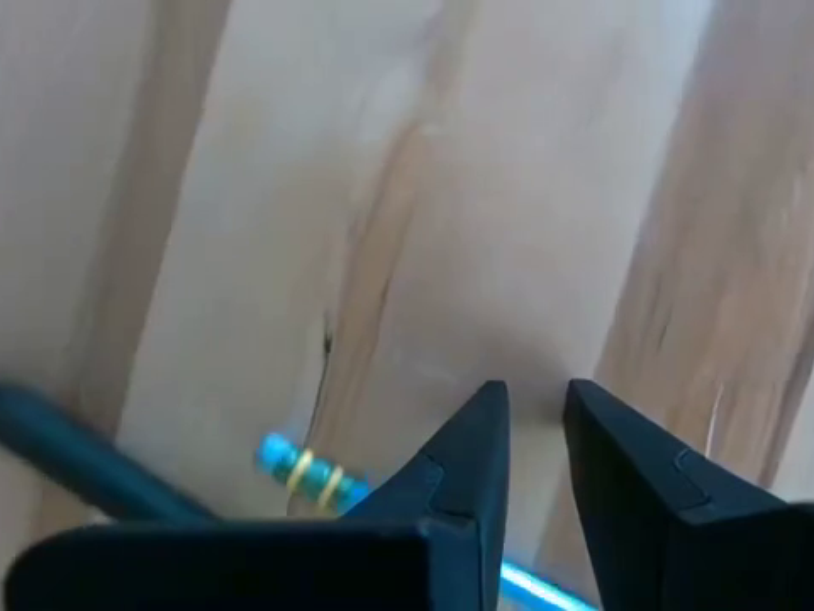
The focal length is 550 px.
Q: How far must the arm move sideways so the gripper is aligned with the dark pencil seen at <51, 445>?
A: 0.09 m left
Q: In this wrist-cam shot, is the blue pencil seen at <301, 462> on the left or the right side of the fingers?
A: Left
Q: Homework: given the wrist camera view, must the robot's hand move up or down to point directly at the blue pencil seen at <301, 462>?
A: Down
